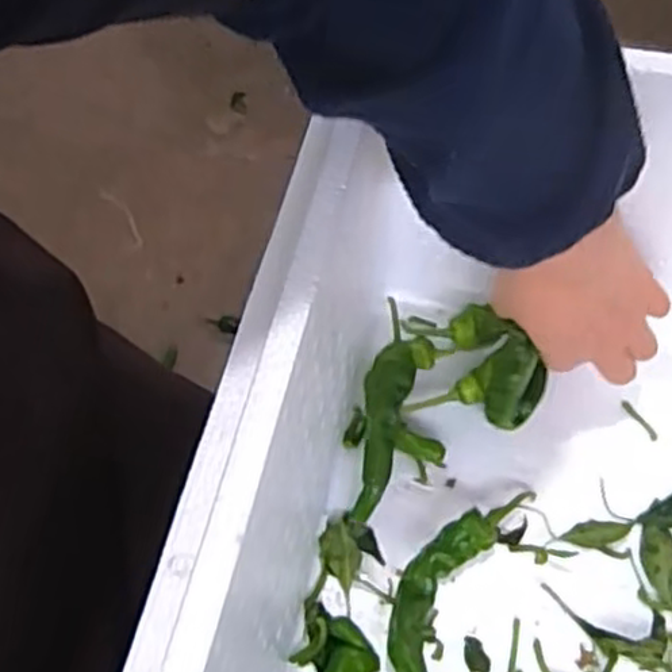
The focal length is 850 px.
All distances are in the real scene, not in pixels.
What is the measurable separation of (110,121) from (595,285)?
1168 millimetres

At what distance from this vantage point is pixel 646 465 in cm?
56.9

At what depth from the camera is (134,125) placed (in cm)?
144.7

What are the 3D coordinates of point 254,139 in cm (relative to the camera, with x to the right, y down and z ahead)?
(-15.2, -36.5, 153.7)

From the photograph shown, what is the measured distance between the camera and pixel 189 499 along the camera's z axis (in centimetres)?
32.4

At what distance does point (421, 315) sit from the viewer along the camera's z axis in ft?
2.065

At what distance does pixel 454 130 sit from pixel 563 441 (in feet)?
1.001

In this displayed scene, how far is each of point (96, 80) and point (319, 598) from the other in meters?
1.152

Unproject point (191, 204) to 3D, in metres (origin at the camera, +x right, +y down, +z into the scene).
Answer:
(-0.251, -0.229, 1.440)

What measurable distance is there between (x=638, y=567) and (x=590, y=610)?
4.2 centimetres

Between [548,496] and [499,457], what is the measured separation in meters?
0.038

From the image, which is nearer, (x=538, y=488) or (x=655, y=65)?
(x=655, y=65)

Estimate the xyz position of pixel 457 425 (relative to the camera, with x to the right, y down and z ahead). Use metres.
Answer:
(0.080, 0.058, 0.588)

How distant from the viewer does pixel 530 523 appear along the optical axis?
553 mm

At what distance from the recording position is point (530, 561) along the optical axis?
0.542 metres

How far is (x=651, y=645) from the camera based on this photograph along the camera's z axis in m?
0.511

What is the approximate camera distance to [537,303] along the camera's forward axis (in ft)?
1.608

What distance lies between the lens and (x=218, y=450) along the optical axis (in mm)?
335

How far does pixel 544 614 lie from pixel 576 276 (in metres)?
0.208
